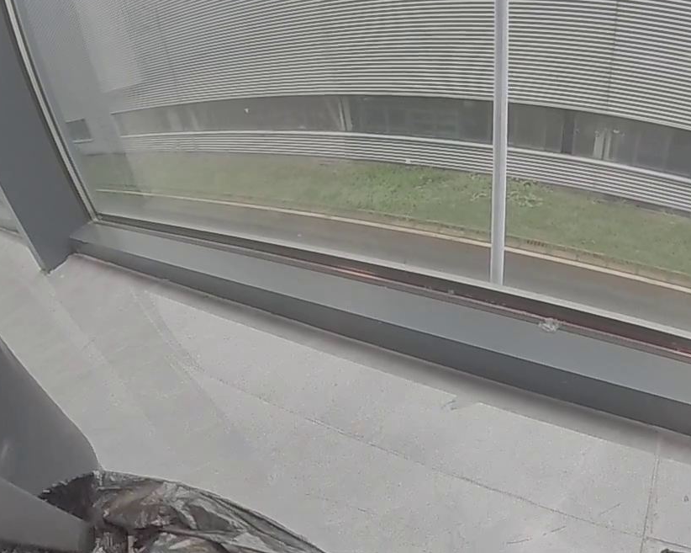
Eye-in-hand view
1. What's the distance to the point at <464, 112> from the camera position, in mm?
approx. 404 millimetres
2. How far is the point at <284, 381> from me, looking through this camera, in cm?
approx. 50.8 centimetres
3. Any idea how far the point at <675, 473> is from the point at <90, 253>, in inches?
approx. 40.8 inches
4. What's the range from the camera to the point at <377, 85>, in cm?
approx. 43.9 centimetres
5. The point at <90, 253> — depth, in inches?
approx. 34.4 inches
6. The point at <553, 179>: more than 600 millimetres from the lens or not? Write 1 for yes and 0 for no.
0
